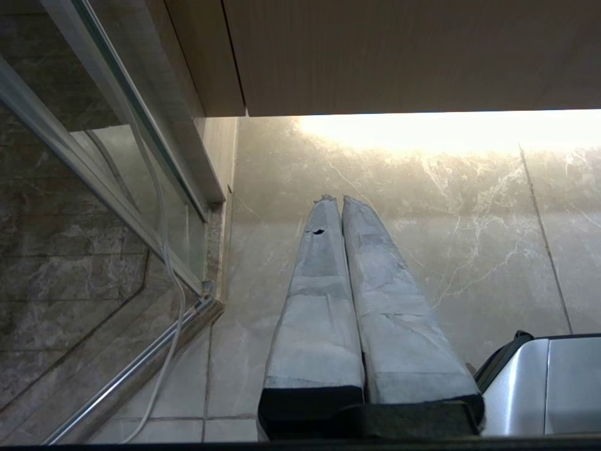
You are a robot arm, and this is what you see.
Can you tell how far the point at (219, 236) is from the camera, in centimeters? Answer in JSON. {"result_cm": 64.0}
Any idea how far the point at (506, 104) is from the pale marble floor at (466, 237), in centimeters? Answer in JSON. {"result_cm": 22.8}
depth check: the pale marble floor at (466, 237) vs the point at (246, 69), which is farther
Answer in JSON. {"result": "pale marble floor at (466, 237)"}
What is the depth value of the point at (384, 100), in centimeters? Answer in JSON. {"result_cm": 52.9}
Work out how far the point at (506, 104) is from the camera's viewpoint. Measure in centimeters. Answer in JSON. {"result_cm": 54.1}
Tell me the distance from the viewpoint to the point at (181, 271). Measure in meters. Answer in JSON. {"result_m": 0.507}
